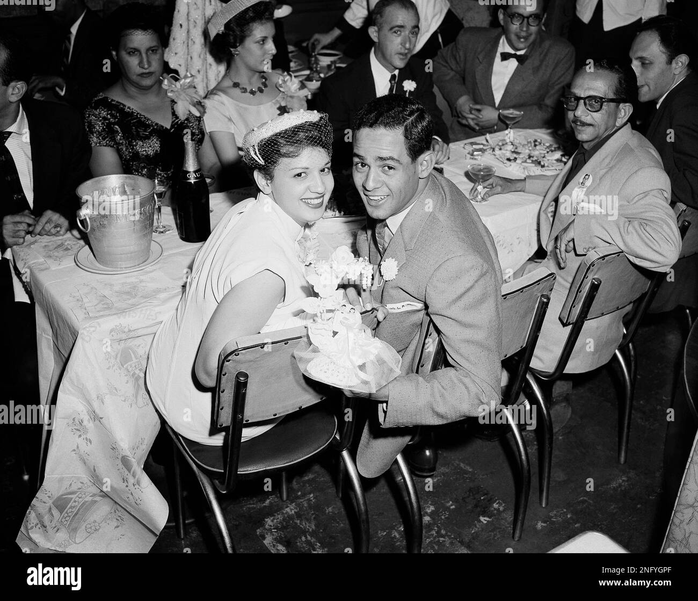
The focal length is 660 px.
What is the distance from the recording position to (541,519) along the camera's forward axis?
8.40 feet

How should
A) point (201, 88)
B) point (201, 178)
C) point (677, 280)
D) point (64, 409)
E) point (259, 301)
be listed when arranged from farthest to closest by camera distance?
point (201, 88)
point (677, 280)
point (201, 178)
point (64, 409)
point (259, 301)

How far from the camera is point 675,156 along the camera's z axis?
3.05m

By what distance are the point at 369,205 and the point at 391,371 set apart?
0.59 metres

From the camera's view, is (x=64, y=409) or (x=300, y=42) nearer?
(x=64, y=409)

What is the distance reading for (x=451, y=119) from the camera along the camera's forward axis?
14.5 ft

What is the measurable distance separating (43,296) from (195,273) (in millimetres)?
630

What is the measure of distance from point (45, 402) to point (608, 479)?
7.26 ft

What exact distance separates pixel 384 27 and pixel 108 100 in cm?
153

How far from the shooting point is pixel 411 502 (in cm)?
210

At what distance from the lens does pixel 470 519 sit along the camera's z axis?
2.56m

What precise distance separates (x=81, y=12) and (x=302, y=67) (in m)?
1.57

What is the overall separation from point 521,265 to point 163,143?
1892mm

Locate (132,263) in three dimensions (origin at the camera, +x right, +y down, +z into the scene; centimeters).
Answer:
(-74, -13, 227)

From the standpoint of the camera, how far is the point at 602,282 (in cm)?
225

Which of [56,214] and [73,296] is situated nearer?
[73,296]

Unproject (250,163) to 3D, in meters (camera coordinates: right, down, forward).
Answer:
(-0.28, -0.39, 1.88)

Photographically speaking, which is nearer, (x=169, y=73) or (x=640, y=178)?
(x=640, y=178)

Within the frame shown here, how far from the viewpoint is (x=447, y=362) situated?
6.93ft

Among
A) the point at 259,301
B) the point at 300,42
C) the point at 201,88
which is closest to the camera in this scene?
the point at 259,301

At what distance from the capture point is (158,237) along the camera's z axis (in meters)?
2.48

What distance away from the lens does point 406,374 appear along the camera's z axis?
1.97 metres

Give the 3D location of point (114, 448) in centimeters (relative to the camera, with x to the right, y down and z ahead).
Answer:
(-74, 47, 209)
